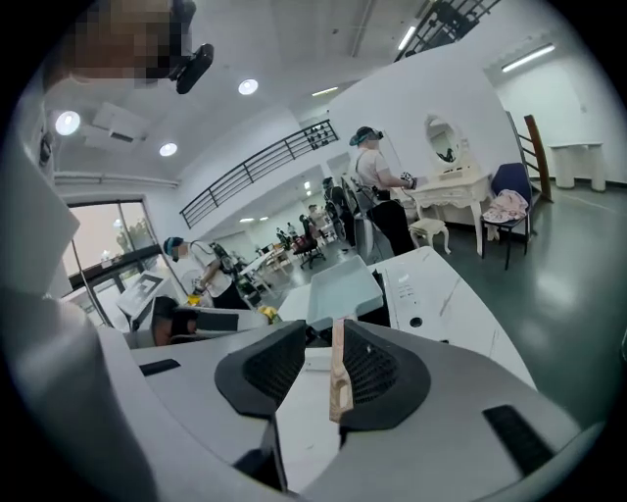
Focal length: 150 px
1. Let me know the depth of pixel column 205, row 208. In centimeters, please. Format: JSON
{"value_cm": 418.2}
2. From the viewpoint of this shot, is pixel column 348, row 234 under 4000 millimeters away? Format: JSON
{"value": true}
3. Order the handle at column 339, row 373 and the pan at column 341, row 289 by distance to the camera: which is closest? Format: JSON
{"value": "handle"}
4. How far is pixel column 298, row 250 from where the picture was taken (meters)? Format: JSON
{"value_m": 3.332}
